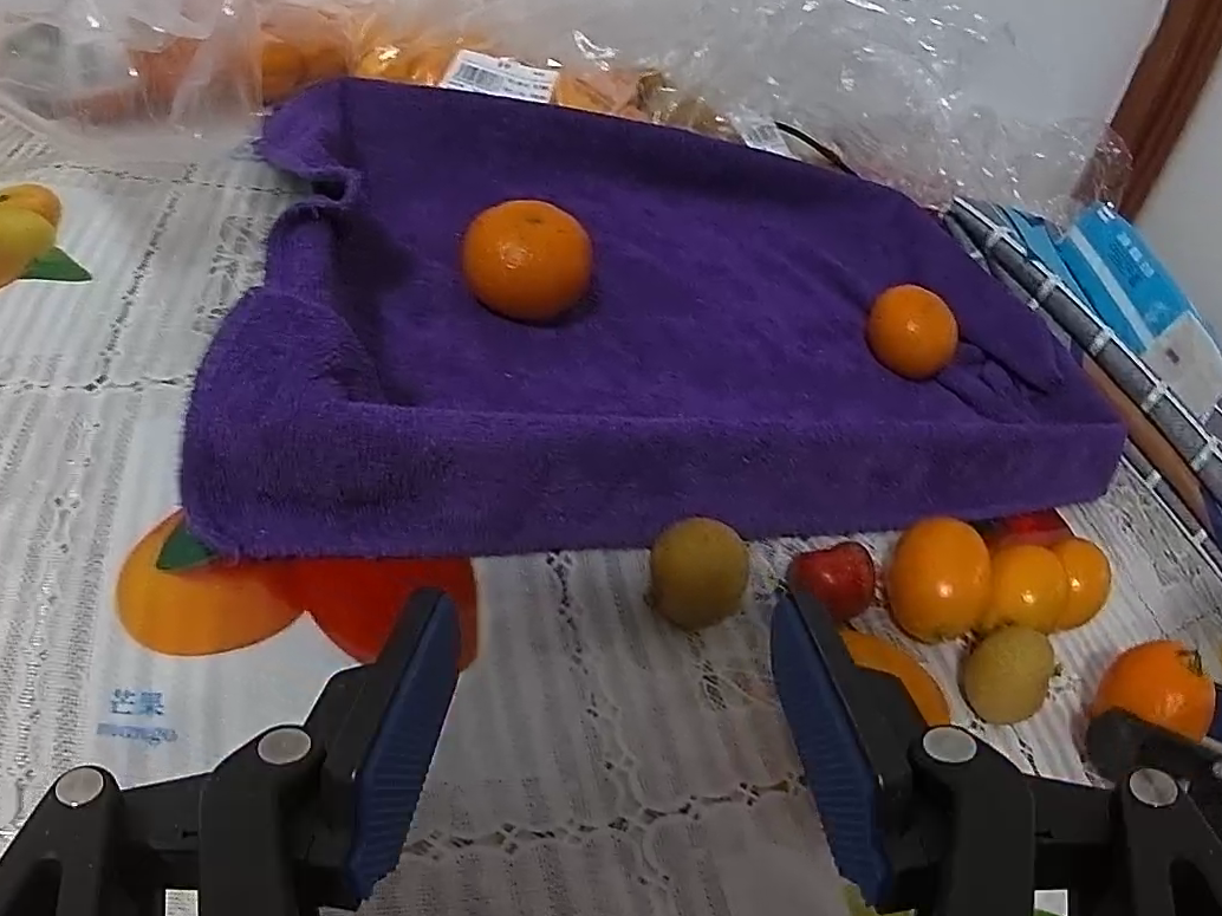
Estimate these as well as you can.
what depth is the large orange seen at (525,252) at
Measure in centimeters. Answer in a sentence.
The z-distance from the camera to the large orange seen at (525,252) is 21.8 centimeters.
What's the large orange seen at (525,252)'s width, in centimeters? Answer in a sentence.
The width across the large orange seen at (525,252) works out to 4.1 centimeters.
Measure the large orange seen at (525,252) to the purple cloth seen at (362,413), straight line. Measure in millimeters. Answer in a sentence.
Measured point to point, the large orange seen at (525,252) and the purple cloth seen at (362,413) are 98 millimeters apart.
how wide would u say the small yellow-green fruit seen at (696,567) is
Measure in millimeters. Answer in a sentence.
Width-wise, the small yellow-green fruit seen at (696,567) comes in at 23 millimeters.
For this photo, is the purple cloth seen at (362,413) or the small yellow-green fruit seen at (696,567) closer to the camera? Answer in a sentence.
Of the purple cloth seen at (362,413) and the small yellow-green fruit seen at (696,567), the lower depth value goes to the purple cloth.
